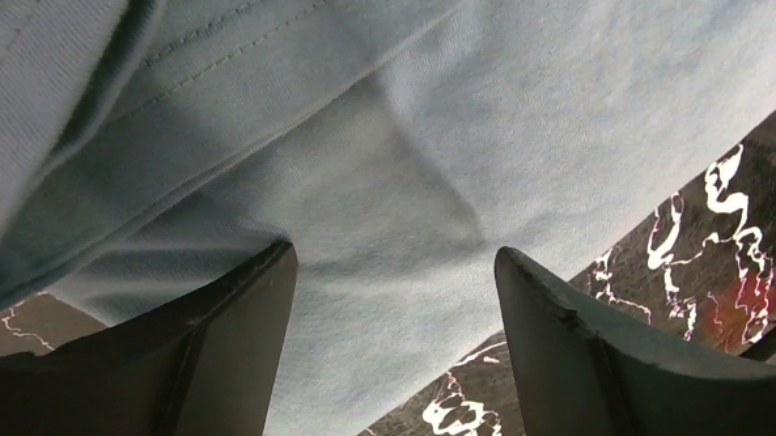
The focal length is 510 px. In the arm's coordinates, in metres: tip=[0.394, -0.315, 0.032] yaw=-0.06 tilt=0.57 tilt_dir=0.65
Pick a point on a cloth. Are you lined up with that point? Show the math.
Cloth: pixel (403, 75)
Where the gripper would land: (390, 255)
Offset right in the picture ≈ 0.002 m
Offset up in the picture ≈ 0.055 m
Picture right, in the arm's axes = (cos(yaw), sin(yaw)) = (cos(-0.06), sin(-0.06)) = (0.998, -0.060)
Picture up, in the arm's axes = (-sin(yaw), cos(yaw)) = (0.060, 0.998)
Move = offset right * picture right + offset up * picture up = 0.002 * (0.998, -0.060) + 0.055 * (0.060, 0.998) = (0.005, 0.055) m
Target = tip + move = (0.394, -0.315) + (0.005, 0.055) = (0.399, -0.260) m
Distance to move = sqrt(0.005^2 + 0.055^2) = 0.055 m
Lined up (within 0.02 m)? 0.055 >= 0.02, so no
